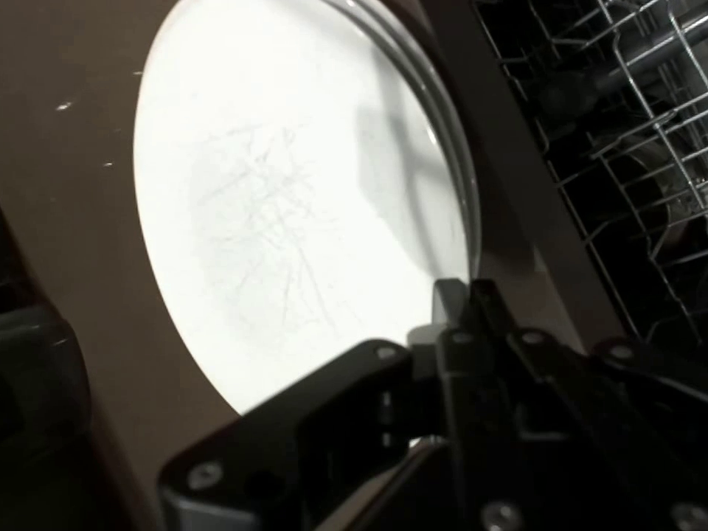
Measured from the camera, pixel 0,457 is fifty centimetres away.
From the top plate at 280,177 to pixel 16,391 it is forty-one centimetres.
The top plate at 280,177 sits twenty-two centimetres from the camera.
The estimated depth of pixel 121,431 from the camera is fifty-two centimetres.
Comparing how far pixel 465,477 and pixel 28,151 are from the camera, the farther is pixel 28,151.
Of the two, pixel 16,391 and pixel 264,121, the one nearest the camera is pixel 264,121.
